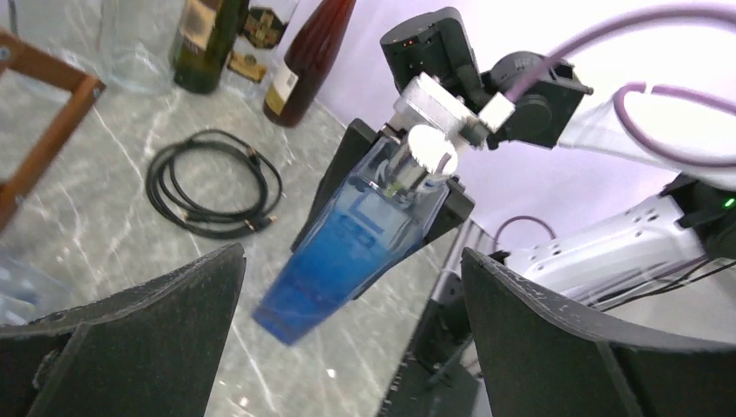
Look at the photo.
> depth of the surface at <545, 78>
295 millimeters
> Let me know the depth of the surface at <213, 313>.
119 millimeters
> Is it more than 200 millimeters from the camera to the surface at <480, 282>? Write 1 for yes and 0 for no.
0
